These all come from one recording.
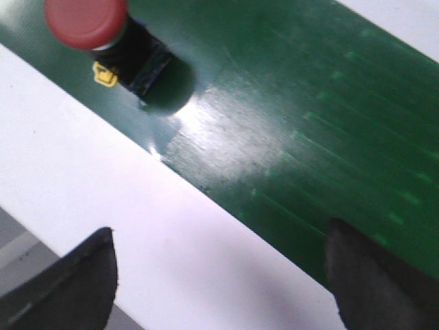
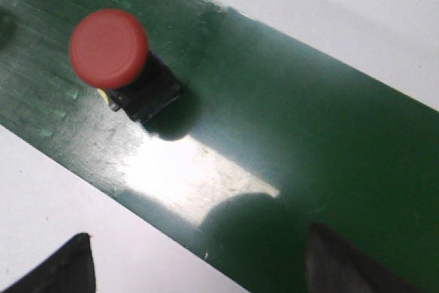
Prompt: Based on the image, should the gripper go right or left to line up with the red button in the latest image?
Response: left

